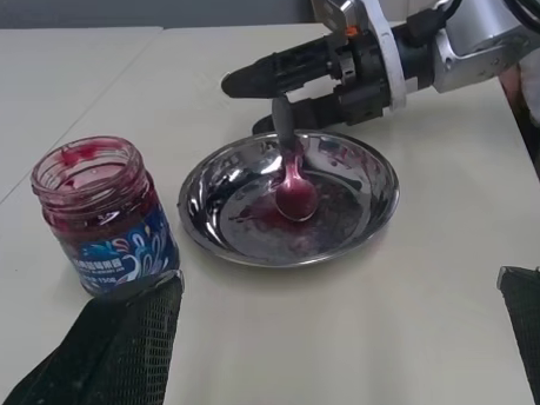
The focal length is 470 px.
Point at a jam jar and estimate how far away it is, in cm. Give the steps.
Location: (94, 188)
Opposite edges: (53, 231), (156, 194)
Apparent span = √((156 − 53)² + (231 − 194)²) = 109 px
True span ≈ 5.2 cm
Depth = focal length × true span / apparent span = 470 × 5.2 / 109 = 22.4 cm
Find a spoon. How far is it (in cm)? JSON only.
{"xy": [295, 193], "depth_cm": 30.4}
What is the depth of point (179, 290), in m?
0.104
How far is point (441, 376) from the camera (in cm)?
21.9
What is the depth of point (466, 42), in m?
0.299
